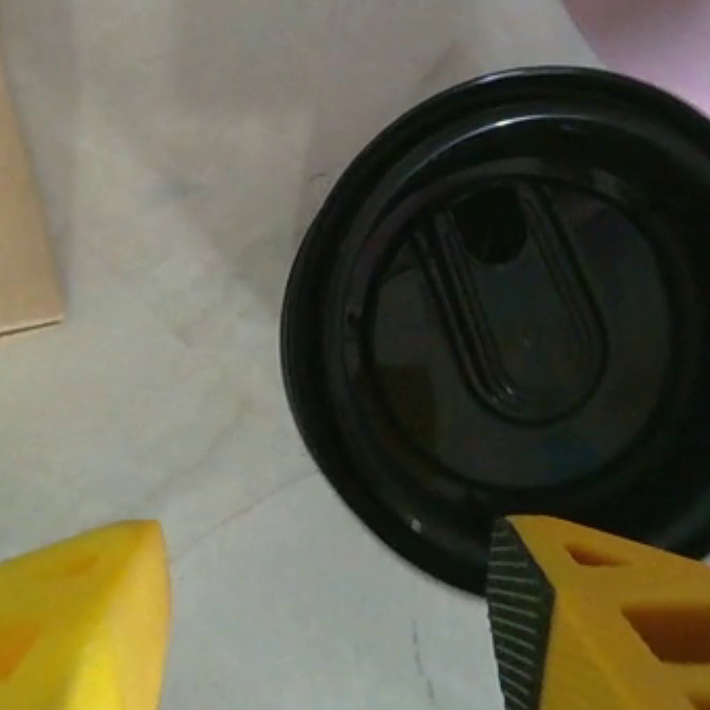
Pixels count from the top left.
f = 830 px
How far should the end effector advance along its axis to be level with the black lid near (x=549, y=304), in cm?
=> 7.1
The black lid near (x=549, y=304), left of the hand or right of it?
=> right
